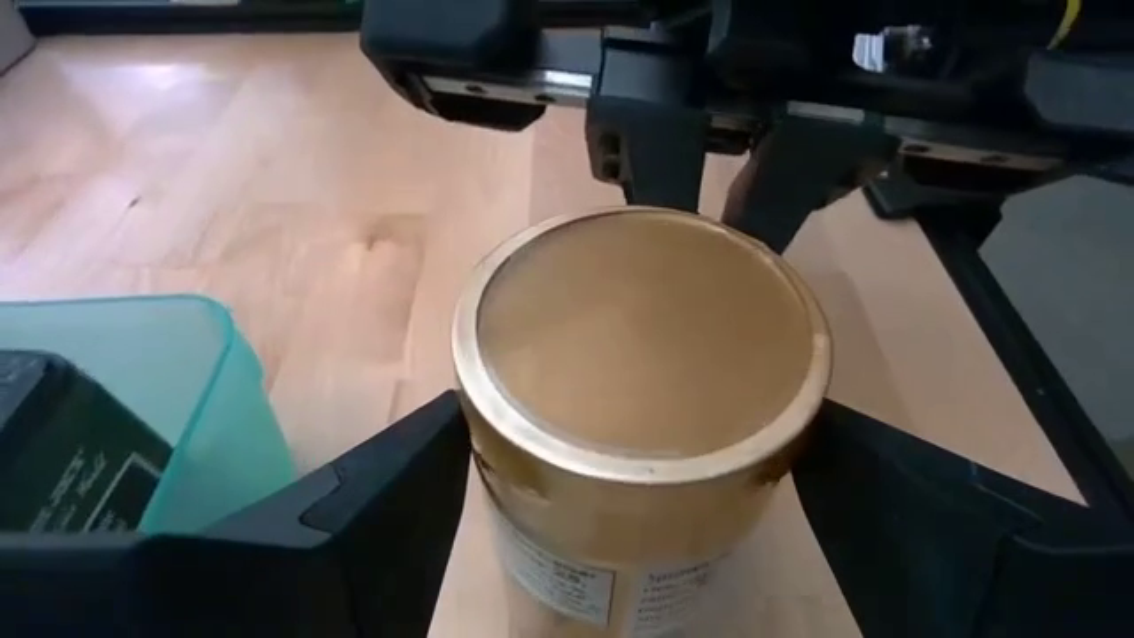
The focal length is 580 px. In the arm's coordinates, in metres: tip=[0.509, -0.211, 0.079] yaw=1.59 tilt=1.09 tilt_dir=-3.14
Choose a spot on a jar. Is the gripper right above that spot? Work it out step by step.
Jar: pixel (642, 337)
Where the gripper would land: (624, 424)
Error right in the picture ~ 0.000 m
Error up in the picture ~ -0.002 m
Picture right, in the arm's axes = (cos(yaw), sin(yaw)) = (cos(1.59), sin(1.59)) = (-0.019, 1.000)
Picture up, in the arm's axes = (-sin(yaw), cos(yaw)) = (-1.000, -0.019)
Move = error right * picture right + error up * picture up = 0.000 * (-0.019, 1.000) + (-0.002) * (-1.000, -0.019) = (0.002, 0.000) m
Goal = tip + move = (0.509, -0.211) + (0.002, 0.000) = (0.511, -0.211) m
Length of the move = sqrt(0.002**2 + 0.000**2) = 0.002 m
Lined up (within 0.02 m)? 0.002 < 0.02, so yes
